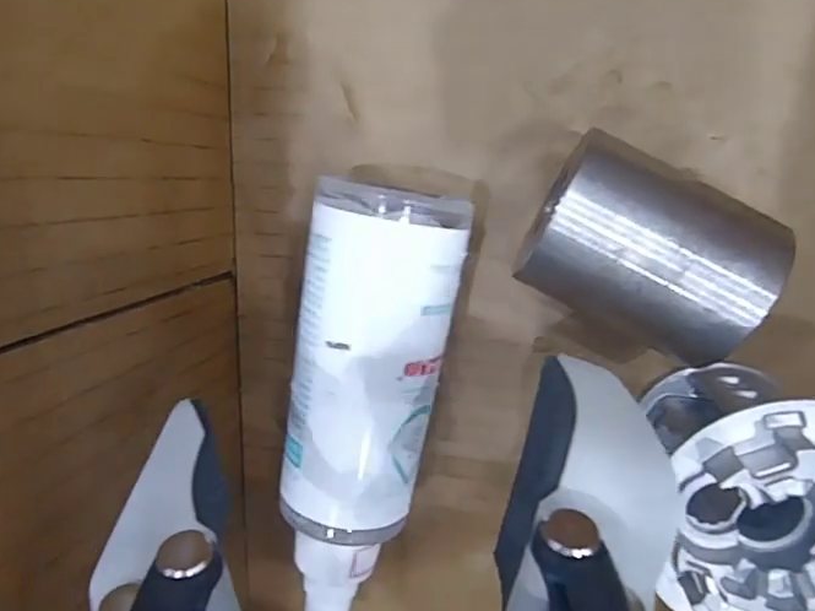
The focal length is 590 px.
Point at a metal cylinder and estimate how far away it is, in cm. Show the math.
Location: (631, 242)
Edges: (621, 328), (696, 180)
Span in pixels = sqrt((696 - 621)^2 + (328 - 180)^2) = 166 px
True span: about 3.5 cm
Distance from the camera = focal length * true span / span in pixels = 590 * 3.5 / 166 = 12.4 cm
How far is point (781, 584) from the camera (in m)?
0.144
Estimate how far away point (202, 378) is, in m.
0.176
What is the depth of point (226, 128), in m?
0.167
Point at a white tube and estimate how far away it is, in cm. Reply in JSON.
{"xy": [386, 255], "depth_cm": 13.7}
